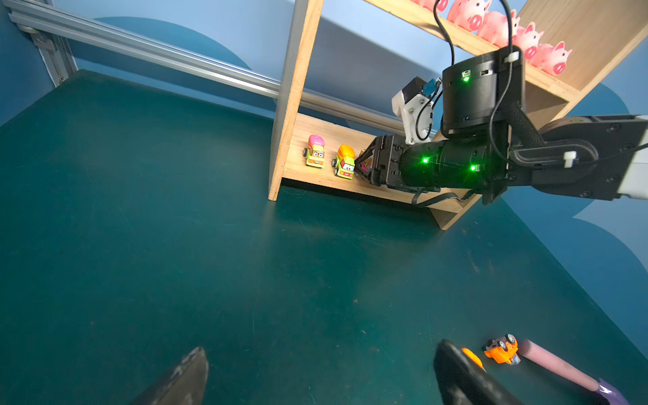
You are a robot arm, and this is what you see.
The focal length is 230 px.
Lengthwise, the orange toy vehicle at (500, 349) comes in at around 4.6 centimeters.
